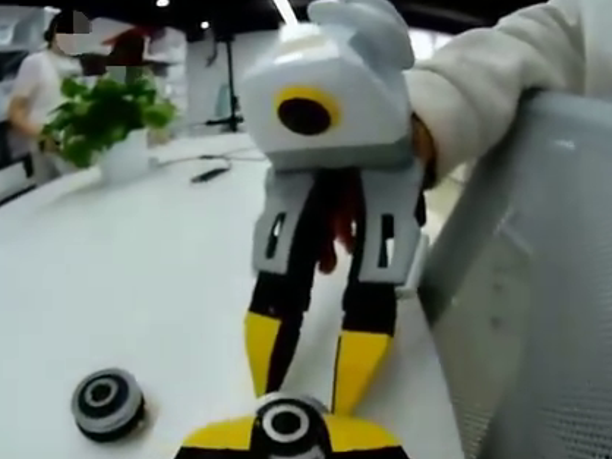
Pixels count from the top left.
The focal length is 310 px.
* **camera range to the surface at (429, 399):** 0.143 m
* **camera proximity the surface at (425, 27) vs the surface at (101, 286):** the surface at (101, 286)
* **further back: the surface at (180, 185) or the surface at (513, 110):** the surface at (180, 185)
